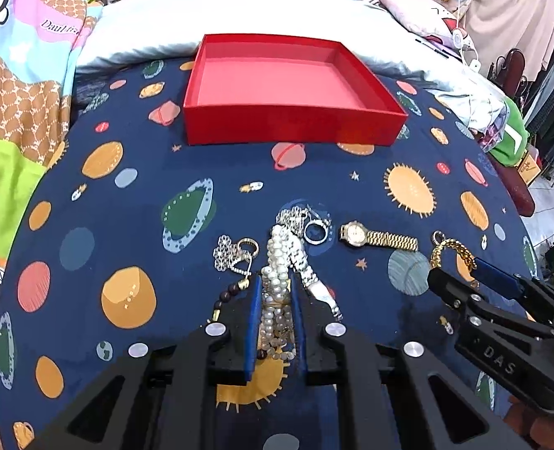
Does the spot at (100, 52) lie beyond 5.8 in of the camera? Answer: Yes.
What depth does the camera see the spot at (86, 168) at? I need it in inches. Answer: 8.5 in.
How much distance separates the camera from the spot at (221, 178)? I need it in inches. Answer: 9.0 in.
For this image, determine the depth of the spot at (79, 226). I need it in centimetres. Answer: 18.3 cm.
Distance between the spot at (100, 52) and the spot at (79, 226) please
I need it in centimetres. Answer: 35.9 cm.
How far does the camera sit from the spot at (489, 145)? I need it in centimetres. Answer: 67.8 cm.
